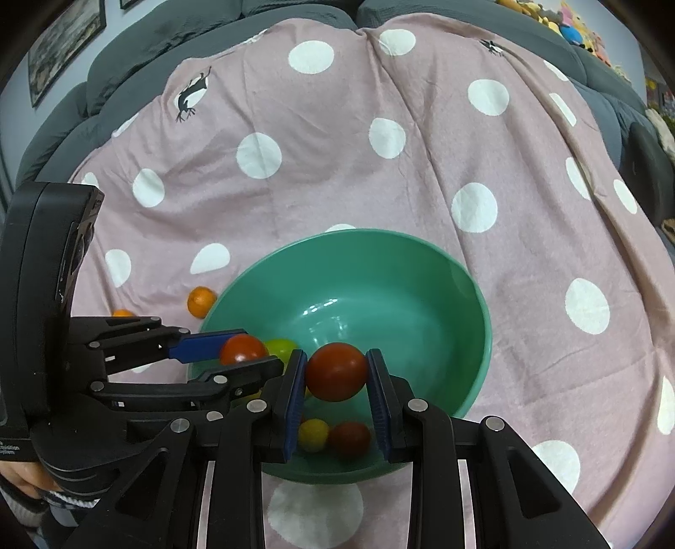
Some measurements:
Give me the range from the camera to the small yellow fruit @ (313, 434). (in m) That's 0.158 m.
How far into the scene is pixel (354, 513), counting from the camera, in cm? About 12.6 cm.
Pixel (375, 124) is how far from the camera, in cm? It's 33.0 cm away.
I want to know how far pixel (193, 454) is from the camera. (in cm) The depth is 5.6 cm.
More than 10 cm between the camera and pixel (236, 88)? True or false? true
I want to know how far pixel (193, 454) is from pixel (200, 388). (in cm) 4.6 cm
